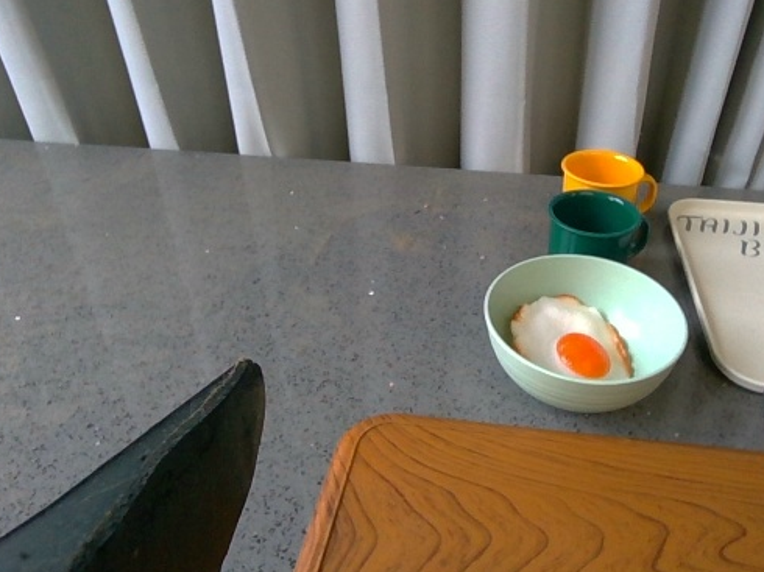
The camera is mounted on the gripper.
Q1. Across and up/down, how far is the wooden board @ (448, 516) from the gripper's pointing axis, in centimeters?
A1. 1.1 cm left, 21.3 cm down

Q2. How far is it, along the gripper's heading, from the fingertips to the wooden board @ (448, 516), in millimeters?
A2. About 135 mm

